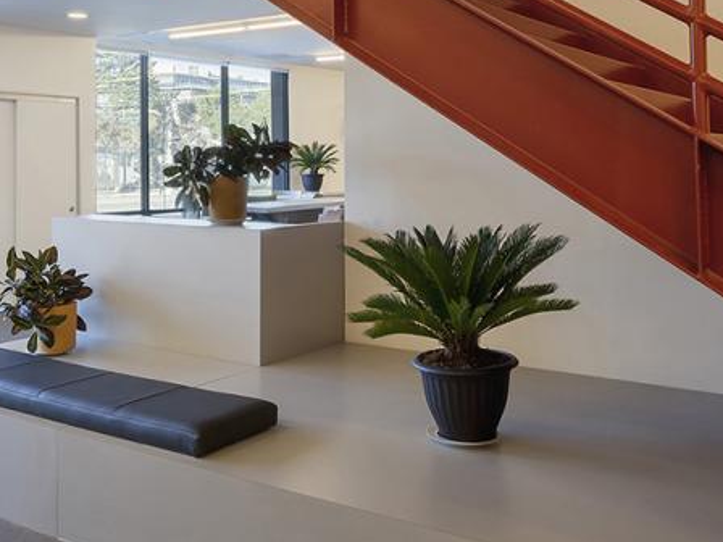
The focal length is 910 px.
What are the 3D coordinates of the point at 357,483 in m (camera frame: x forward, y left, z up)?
(3.22, 0.02, -0.71)

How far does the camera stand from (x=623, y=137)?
2.58 metres

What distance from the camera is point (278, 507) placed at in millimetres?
3179

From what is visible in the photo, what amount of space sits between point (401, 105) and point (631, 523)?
2.96 meters

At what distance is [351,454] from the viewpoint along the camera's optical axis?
351 cm

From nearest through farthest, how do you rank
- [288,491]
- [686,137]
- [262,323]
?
[686,137] → [288,491] → [262,323]

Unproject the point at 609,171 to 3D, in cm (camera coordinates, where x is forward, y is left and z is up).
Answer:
(261, -70, 29)

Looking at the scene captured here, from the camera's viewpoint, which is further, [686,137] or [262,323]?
[262,323]

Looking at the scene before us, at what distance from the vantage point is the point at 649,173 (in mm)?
2552

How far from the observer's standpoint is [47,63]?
30.2 feet

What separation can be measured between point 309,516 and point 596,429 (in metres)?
1.39

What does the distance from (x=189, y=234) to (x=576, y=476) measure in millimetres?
2641

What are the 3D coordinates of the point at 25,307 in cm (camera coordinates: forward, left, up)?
(503, 188, -19)

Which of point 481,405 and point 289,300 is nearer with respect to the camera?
point 481,405

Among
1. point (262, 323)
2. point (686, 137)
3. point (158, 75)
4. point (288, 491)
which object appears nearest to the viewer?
point (686, 137)

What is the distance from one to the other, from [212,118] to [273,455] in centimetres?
943

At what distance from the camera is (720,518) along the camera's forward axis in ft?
9.83

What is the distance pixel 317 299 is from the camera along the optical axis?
17.6 feet

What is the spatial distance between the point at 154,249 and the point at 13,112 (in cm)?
468

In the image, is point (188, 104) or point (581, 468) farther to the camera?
point (188, 104)

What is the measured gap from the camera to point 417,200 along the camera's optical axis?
17.4 feet

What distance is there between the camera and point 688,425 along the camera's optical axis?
398cm

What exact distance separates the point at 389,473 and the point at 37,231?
6.97 metres
